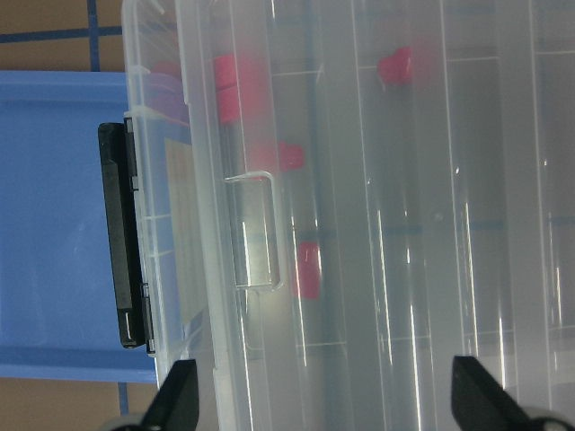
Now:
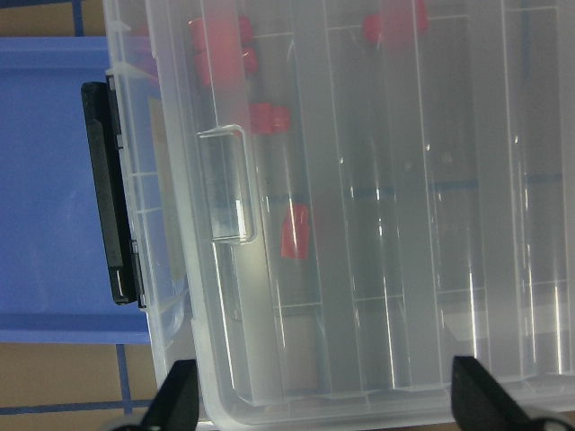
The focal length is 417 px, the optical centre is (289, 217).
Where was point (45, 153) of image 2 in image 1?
[55, 185]
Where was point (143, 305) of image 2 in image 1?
[151, 350]
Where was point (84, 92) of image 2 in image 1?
[100, 132]
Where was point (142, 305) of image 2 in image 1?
[151, 350]
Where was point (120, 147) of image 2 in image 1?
[135, 189]
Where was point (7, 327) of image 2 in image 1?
[8, 362]
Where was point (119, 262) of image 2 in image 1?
[128, 304]
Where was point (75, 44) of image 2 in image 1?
[91, 79]
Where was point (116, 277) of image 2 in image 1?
[124, 320]
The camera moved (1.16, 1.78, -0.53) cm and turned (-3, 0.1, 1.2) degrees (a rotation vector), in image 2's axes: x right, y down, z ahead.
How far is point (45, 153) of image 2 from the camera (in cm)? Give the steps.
Match in image 1: (55, 185)
Lens distortion: small
With the camera's turn undone = (55, 185) rotated by (3, -0.1, -1.2) degrees = (52, 168)
Shift in y = 168 - 153 = 15 px
Pixels from centre = 168 - 217 = -49 px
Depth = (focal length * move down - pixels from centre * move ahead) / shift = (417 * 1.78 - (-49) * (-0.53)) / 15 = (742.26 - 25.97) / 15 = 716.29 / 15 = 47.8 cm
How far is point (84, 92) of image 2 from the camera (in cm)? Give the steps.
Match in image 1: (100, 132)
Lens distortion: small
With the camera's turn undone = (100, 132) rotated by (3, -0.1, -1.2) degrees = (95, 113)
Shift in y = 113 - 92 = 21 px
Pixels from centre = 113 - 217 = -104 px
Depth = (focal length * move down - pixels from centre * move ahead) / shift = (417 * 1.78 - (-104) * (-0.53)) / 21 = (742.26 - 55.12) / 21 = 687.14 / 21 = 32.7 cm
